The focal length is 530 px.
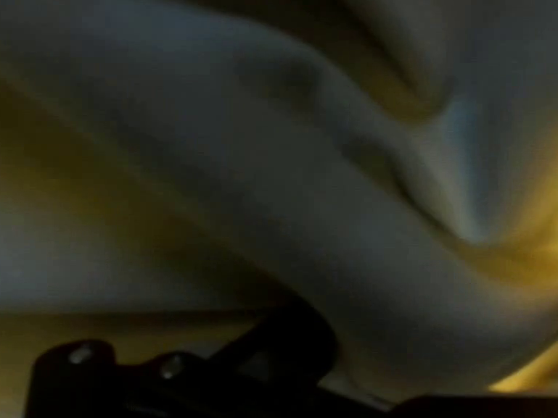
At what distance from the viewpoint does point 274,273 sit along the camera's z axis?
0.13 meters

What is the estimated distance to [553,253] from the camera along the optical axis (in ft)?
0.40

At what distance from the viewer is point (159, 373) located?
102mm

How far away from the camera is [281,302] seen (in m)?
0.14

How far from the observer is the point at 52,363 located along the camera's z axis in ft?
0.36

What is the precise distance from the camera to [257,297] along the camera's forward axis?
139 mm
